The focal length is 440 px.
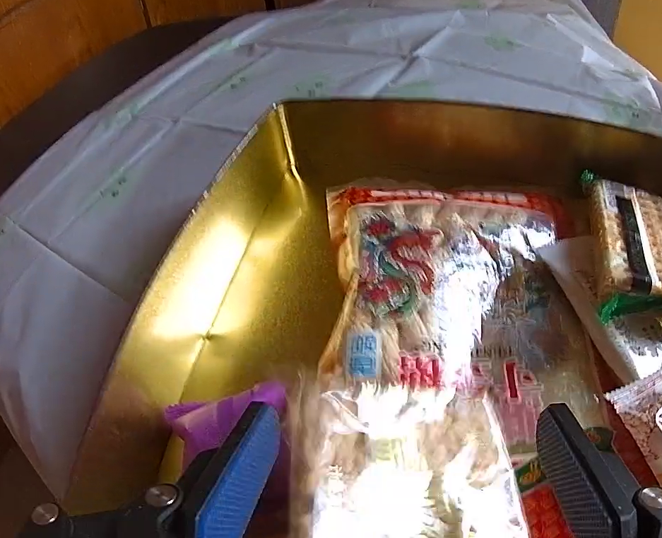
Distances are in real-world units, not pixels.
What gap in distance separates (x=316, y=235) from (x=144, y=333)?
0.117 meters

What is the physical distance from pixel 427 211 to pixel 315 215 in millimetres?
71

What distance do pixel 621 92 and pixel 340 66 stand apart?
0.899ft

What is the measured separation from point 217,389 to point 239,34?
485mm

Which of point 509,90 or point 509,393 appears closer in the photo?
point 509,393

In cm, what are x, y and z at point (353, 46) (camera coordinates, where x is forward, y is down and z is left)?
(42.3, -23.8, -1.6)

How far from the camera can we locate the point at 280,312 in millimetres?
219

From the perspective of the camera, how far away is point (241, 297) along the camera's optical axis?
0.751 ft

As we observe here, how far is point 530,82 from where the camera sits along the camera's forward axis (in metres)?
0.338

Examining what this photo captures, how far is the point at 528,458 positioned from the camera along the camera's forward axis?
144 mm

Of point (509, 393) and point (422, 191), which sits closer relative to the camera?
point (509, 393)

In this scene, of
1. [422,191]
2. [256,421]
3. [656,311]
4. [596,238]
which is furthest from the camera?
[422,191]

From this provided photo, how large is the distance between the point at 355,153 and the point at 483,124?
0.083 m

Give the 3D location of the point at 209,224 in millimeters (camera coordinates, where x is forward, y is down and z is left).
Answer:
(211, -22, 61)

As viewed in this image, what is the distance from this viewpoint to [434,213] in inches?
8.73

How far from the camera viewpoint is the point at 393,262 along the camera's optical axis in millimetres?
201

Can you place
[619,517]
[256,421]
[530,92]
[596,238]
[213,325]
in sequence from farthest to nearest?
1. [530,92]
2. [213,325]
3. [596,238]
4. [256,421]
5. [619,517]

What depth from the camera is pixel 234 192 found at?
22.8 cm

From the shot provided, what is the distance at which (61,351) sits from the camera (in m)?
0.229

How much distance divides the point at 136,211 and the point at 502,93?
1.008ft

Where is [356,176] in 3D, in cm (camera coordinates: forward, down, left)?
(27.9, -6.0, -1.6)

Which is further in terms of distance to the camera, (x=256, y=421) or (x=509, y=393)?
(x=509, y=393)

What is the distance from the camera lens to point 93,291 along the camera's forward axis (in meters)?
0.256
